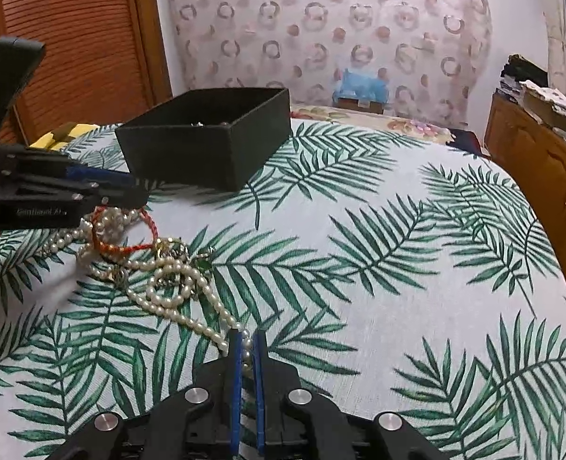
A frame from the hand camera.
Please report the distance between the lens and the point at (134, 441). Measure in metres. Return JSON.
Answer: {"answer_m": 0.049}
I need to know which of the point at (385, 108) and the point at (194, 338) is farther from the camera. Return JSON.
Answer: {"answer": "point at (385, 108)"}
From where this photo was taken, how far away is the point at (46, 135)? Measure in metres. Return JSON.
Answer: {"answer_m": 0.568}
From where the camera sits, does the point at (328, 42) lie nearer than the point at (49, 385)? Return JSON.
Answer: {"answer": false}
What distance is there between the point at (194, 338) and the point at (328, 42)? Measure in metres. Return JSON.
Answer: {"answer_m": 2.134}
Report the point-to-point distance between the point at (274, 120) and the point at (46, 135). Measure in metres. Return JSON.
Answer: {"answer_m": 0.723}
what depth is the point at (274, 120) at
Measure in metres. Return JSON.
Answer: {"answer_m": 0.262}
